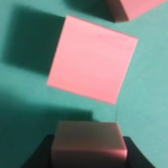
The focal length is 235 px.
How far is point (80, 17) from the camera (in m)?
0.121
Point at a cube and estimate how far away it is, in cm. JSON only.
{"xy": [88, 142], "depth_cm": 9.8}
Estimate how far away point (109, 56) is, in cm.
9.6
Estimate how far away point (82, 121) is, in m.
0.132
